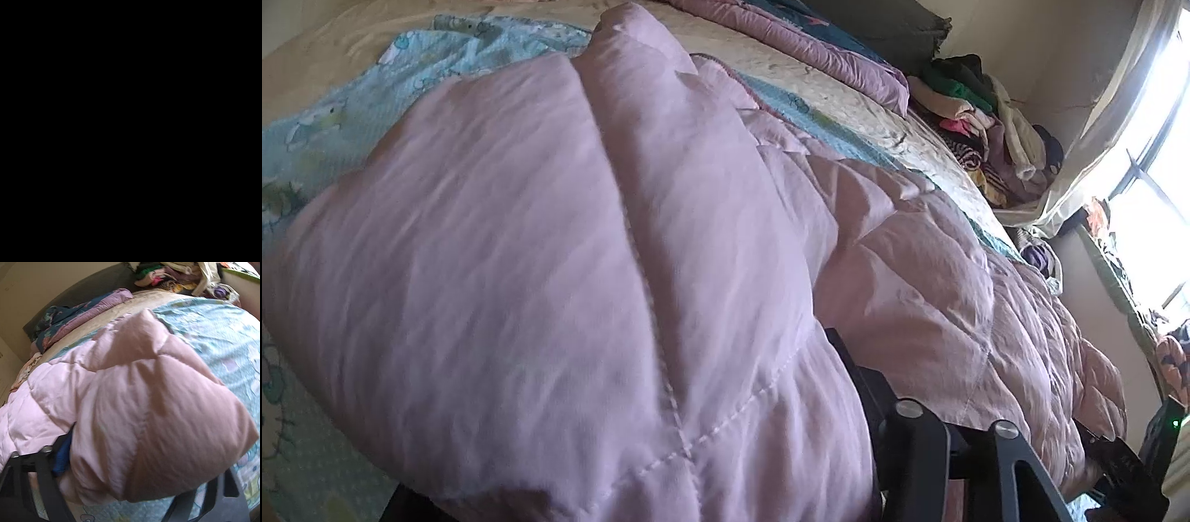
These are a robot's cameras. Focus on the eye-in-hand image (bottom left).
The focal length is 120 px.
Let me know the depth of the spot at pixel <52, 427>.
10.1 cm
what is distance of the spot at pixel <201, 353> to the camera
17.8 cm
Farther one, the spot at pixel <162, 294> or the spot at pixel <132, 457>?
the spot at pixel <162, 294>
